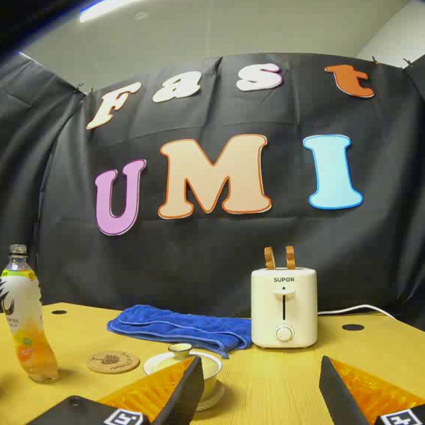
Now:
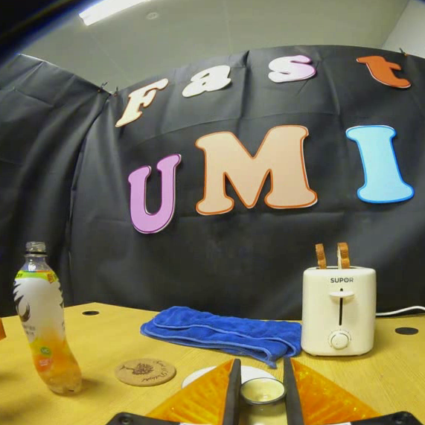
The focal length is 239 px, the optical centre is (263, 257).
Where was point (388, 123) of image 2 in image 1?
[345, 132]
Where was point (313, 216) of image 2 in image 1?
[267, 221]
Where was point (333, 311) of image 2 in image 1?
[277, 307]
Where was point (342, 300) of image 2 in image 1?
[284, 297]
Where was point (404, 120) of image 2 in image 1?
[362, 129]
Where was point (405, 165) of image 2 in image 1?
[357, 173]
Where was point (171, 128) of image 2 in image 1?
[138, 133]
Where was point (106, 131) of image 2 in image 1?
[77, 133]
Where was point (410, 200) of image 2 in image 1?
[359, 206]
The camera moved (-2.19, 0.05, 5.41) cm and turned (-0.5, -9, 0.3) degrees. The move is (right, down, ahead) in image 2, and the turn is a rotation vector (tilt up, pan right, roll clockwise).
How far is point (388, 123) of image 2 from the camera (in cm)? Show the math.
Same point in image 1: (345, 132)
Lens distortion: too large to triangulate
Depth ≈ 63.8 cm
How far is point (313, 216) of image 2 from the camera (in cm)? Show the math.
Same point in image 1: (267, 221)
Lens distortion: too large to triangulate
Depth ≈ 72.2 cm
